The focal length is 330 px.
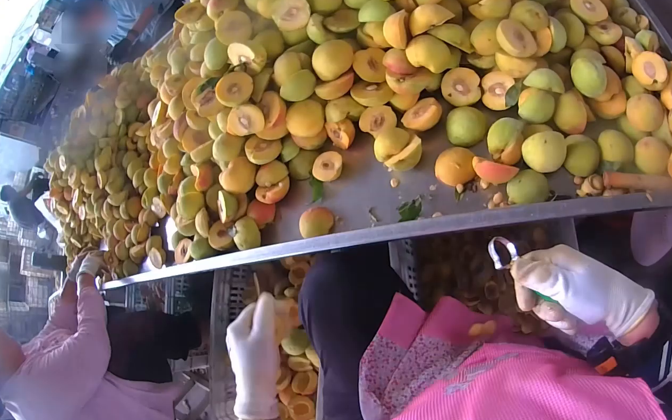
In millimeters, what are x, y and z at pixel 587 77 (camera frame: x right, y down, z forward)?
(326, -204, 323)

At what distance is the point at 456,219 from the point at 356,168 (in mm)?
216

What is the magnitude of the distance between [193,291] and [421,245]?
2.518 feet

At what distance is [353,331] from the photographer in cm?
42.8

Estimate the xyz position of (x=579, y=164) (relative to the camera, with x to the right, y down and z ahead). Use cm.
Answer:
(33.1, -8.0, 36.1)

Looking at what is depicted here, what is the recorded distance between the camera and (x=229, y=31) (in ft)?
1.613

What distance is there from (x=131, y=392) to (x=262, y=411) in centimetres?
63.0

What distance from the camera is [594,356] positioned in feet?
0.798

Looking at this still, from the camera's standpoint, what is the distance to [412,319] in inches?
17.57

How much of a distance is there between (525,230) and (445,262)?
0.657 ft

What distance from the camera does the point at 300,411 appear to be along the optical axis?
664 millimetres

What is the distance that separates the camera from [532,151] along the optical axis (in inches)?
14.37

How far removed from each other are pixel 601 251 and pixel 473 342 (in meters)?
0.487

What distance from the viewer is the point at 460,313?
472 mm

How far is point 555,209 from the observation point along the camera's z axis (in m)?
0.332

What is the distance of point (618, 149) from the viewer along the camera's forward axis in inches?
12.89

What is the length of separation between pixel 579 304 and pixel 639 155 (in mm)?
282

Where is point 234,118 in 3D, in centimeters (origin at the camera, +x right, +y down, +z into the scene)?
(-16.8, -15.4, 50.5)
